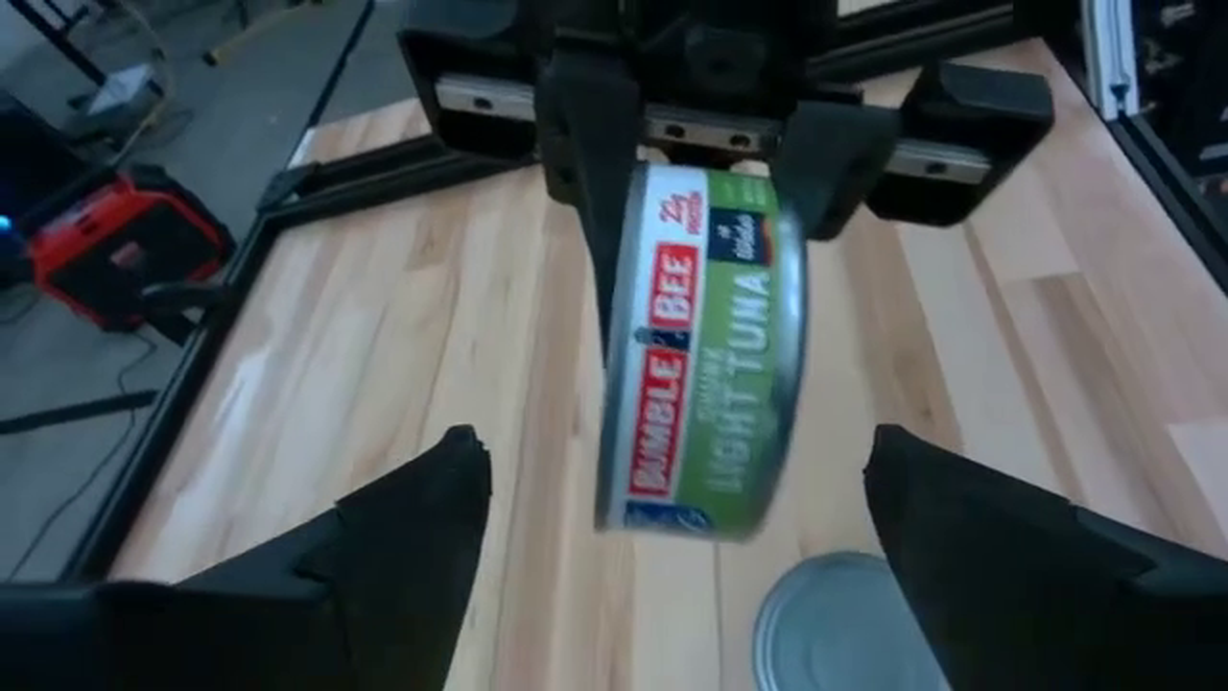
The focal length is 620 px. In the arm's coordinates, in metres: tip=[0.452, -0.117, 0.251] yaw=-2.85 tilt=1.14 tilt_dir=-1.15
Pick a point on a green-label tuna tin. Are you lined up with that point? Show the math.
Green-label tuna tin: at (710, 294)
Spot straight below the gripper: (695, 506)
Error right in the image ≈ 0.010 m
Error up in the image ≈ 0.027 m
Image right, in the arm's axes = (cos(yaw), sin(yaw)) = (cos(-2.85), sin(-2.85)) = (-0.958, -0.287)
Image up, in the arm's axes = (-sin(yaw), cos(yaw)) = (0.287, -0.958)
Move = error right · image right + error up · image up = 0.010 · (-0.958, -0.287) + 0.027 · (0.287, -0.958) = (-0.002, -0.029) m
Target = tip + move = (0.452, -0.117) + (-0.002, -0.029) = (0.450, -0.146) m
Length of the move = √((-0.002)² + (-0.029)²) = 0.029 m
Lined up (within 0.02 m)? 0.029 ≥ 0.02, so no
